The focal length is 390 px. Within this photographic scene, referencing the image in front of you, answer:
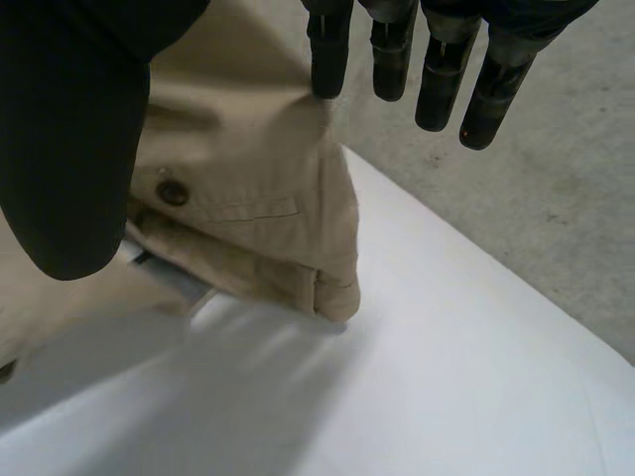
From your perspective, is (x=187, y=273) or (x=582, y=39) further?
(x=582, y=39)

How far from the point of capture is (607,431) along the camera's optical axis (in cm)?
39.2

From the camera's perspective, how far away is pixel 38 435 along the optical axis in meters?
0.15

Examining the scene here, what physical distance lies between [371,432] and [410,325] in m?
0.13

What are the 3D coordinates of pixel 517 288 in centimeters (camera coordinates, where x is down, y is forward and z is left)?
(8.3, 60.2, -31.5)

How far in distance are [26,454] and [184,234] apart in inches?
5.74

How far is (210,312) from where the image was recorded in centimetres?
24.9

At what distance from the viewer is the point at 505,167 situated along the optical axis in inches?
24.46

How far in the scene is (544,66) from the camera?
1.853 feet

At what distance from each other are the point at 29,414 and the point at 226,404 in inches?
3.35

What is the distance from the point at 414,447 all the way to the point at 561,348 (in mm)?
363

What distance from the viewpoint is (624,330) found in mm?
601

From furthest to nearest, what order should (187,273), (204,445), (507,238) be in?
(507,238)
(187,273)
(204,445)

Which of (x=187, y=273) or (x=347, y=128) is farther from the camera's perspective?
(x=347, y=128)

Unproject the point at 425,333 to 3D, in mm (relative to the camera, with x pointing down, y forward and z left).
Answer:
(91, 358, -102)

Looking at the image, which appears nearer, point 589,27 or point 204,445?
point 204,445

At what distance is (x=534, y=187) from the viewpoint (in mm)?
610

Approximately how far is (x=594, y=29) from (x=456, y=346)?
1.597 feet

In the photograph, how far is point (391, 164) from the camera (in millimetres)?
706

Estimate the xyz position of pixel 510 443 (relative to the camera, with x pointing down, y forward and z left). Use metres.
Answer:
(0.161, 0.297, -0.151)

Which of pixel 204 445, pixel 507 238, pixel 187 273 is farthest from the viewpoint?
pixel 507 238

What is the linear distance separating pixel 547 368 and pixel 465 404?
19.0cm

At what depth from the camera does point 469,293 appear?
49.0 cm
